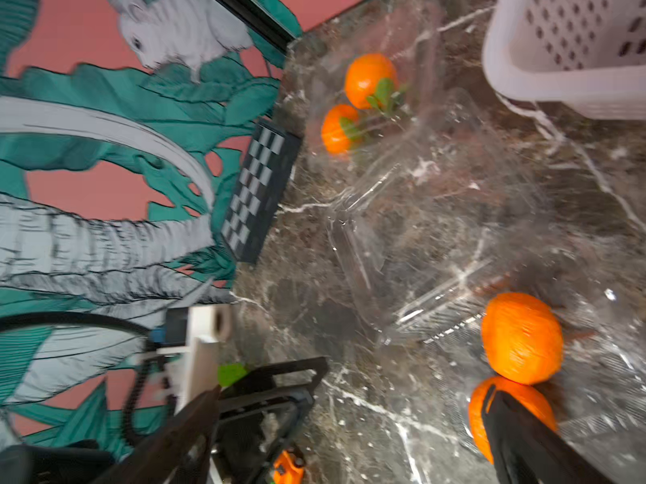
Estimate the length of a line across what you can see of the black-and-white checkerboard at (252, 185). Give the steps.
Actual size ≈ 22.4 cm
Edge pixels: (231, 249), (271, 130)
Apparent size = √((271 - 231)² + (249 - 130)²) = 126 px
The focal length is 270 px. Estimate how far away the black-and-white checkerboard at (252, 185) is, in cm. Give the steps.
Distance from the camera = focal length · actual size / apparent size = 270 · 22.4 / 126 = 48.0 cm
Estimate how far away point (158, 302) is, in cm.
54.7
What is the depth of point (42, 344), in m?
0.45
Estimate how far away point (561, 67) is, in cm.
19.2
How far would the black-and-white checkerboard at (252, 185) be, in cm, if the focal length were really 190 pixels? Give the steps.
Distance from the camera = focal length · actual size / apparent size = 190 · 22.4 / 126 = 33.8 cm
